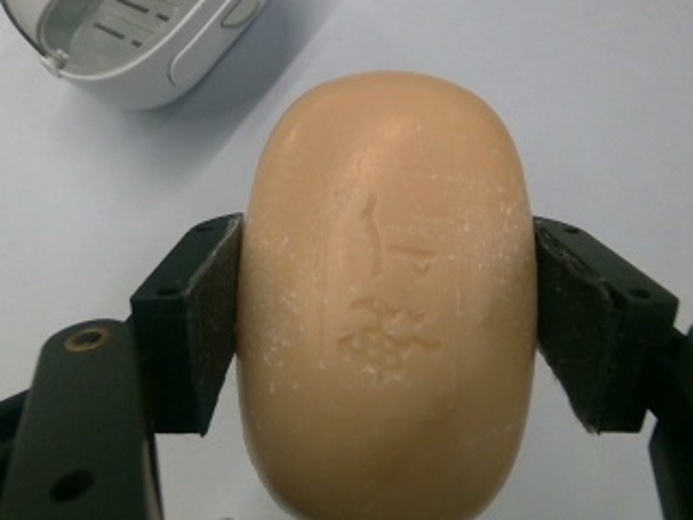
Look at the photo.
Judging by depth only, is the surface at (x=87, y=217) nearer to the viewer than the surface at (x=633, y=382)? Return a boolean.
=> False
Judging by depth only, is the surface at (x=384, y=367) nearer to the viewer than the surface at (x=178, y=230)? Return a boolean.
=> True
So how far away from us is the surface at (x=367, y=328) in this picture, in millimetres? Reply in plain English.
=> Approximately 79 millimetres.
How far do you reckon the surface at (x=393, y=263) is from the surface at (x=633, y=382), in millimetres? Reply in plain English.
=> Best guess: 43 millimetres.
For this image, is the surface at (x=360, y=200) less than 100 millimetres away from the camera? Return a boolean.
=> True
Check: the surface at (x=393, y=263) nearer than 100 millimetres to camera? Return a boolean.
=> True
